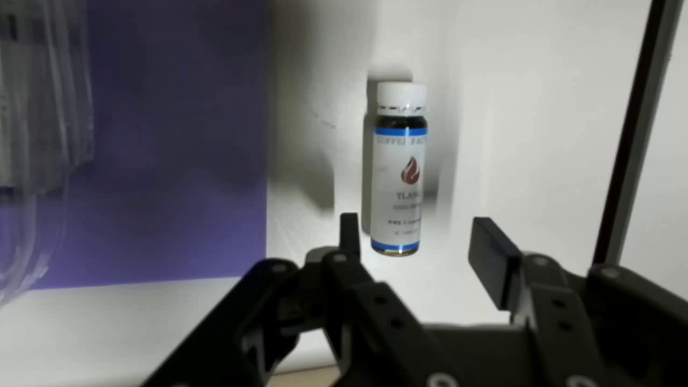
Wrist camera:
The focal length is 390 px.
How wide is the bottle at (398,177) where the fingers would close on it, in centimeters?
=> 2
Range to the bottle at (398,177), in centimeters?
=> 18
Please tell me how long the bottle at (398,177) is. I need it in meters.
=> 0.08
